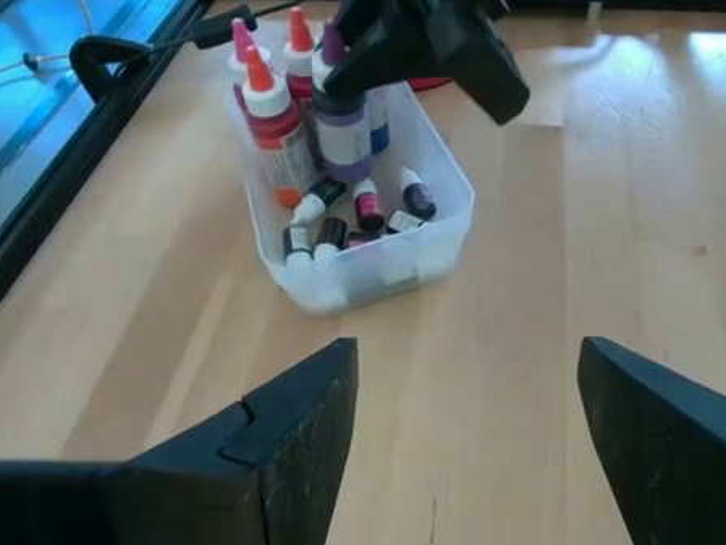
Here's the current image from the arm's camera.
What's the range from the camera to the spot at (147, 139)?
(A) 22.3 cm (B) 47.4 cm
(B) 47.4 cm
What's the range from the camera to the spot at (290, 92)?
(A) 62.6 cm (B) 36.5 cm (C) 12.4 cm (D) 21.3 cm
(B) 36.5 cm
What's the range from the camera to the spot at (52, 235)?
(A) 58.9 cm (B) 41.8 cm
(B) 41.8 cm
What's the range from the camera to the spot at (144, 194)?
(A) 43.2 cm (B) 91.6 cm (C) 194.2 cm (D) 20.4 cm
(A) 43.2 cm
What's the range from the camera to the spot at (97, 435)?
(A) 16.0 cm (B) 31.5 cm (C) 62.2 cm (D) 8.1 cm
(B) 31.5 cm
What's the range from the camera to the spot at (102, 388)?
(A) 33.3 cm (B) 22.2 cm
(A) 33.3 cm
